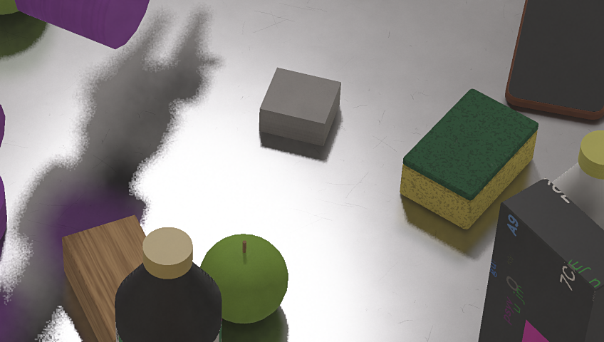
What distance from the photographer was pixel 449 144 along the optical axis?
1.517 metres

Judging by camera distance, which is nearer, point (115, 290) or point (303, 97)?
point (115, 290)

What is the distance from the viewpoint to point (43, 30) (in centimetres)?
163.4

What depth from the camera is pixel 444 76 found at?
1617 millimetres

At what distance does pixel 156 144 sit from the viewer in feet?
5.110

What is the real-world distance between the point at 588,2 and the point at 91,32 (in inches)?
16.95

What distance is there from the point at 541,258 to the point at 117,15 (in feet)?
1.168

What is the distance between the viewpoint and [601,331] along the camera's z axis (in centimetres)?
129.2

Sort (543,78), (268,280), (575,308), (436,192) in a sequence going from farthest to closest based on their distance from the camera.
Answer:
(543,78) > (436,192) > (268,280) > (575,308)

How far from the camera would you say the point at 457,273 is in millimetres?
1485

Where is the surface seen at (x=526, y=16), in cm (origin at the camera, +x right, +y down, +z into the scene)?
(17.5, -12.0, 165.3)

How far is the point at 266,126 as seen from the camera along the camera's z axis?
5.134 feet

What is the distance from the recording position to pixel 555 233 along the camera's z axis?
1.278 metres

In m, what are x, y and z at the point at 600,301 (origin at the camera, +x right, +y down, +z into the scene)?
(0.178, 0.078, 1.263)

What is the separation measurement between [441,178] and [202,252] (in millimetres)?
176

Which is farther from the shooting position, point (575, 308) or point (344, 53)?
point (344, 53)

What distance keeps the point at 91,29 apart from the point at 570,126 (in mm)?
377
